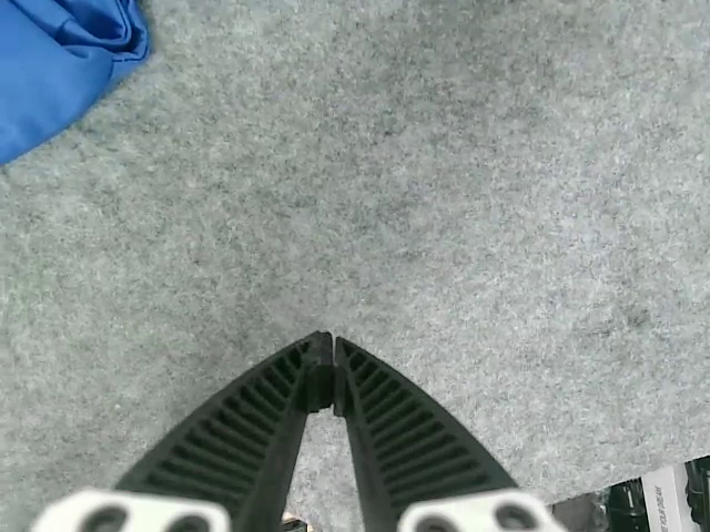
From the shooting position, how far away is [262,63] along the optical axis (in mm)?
230

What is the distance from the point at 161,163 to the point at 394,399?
181 millimetres

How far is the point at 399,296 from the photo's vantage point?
262 millimetres

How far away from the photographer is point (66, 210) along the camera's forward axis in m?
0.23

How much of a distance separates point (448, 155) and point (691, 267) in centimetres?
15.2

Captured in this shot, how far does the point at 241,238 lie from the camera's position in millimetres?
246

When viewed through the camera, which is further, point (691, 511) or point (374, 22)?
point (691, 511)

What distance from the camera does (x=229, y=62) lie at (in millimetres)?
228

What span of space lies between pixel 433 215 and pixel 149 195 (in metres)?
0.14

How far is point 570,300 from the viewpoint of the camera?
0.896 ft

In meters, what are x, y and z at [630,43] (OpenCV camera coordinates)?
(0.130, -0.110, 0.246)

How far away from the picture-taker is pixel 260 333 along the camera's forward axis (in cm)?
25.8

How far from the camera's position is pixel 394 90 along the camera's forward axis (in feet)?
0.78

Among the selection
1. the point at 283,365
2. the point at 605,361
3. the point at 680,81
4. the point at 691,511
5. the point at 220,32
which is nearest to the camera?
the point at 283,365

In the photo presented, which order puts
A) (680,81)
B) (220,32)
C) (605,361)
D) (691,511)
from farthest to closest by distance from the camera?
(691,511) > (605,361) > (680,81) > (220,32)

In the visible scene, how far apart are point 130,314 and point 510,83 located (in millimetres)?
218

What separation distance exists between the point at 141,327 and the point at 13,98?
0.378ft

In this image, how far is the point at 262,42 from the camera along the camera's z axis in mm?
228

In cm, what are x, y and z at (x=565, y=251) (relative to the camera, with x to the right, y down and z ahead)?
(10.6, -0.8, 26.6)

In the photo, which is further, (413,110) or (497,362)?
(497,362)

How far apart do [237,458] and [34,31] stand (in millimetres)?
212

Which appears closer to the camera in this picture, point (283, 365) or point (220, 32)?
point (283, 365)

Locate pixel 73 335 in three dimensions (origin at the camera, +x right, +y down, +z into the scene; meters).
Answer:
(-0.144, 0.034, 0.248)
